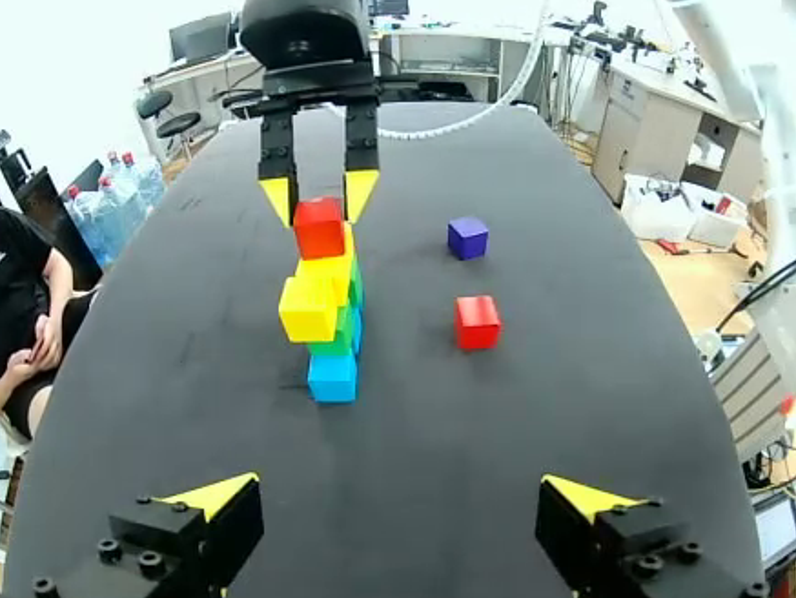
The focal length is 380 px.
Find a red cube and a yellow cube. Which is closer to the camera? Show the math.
Red cube: at (476, 314), depth ≈ 29.5 cm
Yellow cube: at (305, 301), depth ≈ 23.0 cm
Comparison: 23.0 < 29.5
Answer: yellow cube
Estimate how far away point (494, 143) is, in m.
0.565
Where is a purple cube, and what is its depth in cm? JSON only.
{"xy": [467, 232], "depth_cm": 36.0}
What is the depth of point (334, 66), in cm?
20.2
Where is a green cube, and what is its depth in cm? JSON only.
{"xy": [337, 347], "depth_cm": 26.6}
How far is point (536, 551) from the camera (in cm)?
21.1
